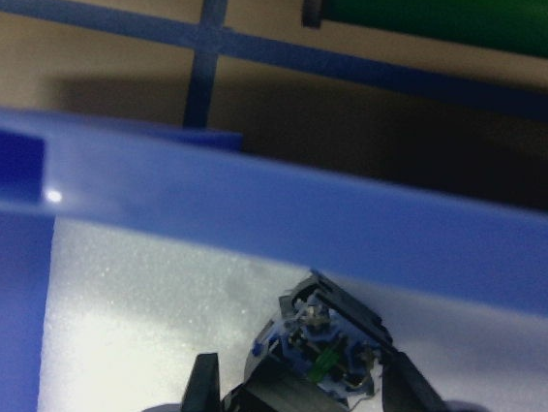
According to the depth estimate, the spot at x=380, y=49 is 18 cm from the camera.
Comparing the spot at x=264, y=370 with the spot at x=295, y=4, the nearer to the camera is the spot at x=264, y=370.
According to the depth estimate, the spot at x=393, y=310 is 16 cm from the camera.
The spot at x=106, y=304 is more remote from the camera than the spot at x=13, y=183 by 12 cm.
